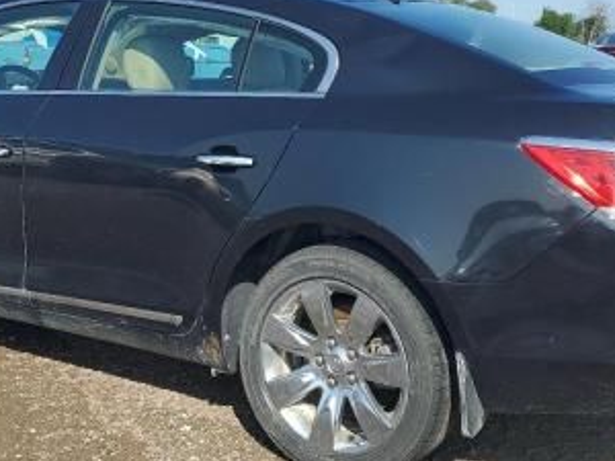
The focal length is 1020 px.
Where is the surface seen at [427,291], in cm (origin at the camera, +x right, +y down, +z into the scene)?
(35, 18, 304)

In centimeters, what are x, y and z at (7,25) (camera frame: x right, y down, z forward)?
(-126, -86, 420)

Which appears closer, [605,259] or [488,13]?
[605,259]

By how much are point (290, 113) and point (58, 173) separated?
968 millimetres

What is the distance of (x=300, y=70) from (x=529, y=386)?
1.25m

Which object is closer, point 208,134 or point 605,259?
point 605,259

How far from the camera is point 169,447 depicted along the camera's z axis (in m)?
3.54

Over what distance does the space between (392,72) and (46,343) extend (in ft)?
7.20

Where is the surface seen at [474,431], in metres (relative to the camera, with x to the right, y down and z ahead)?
(0.50, 0.59, 3.12)

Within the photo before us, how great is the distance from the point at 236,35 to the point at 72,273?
106 centimetres

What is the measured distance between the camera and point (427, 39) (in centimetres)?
326

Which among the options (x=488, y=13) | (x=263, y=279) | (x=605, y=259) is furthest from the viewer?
(x=488, y=13)

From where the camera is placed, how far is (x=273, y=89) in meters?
3.41

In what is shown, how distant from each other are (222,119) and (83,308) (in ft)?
2.99

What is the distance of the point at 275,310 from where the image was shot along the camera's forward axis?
333 centimetres

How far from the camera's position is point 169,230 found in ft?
11.5

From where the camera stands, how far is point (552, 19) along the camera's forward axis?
2687 inches

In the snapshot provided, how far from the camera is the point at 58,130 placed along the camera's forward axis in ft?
12.3

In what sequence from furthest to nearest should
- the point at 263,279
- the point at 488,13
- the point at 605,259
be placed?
the point at 488,13 → the point at 263,279 → the point at 605,259

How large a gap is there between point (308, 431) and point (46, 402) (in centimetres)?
111

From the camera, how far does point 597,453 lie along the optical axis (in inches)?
141

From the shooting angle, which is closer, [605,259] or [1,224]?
[605,259]

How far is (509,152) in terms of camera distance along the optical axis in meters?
2.92
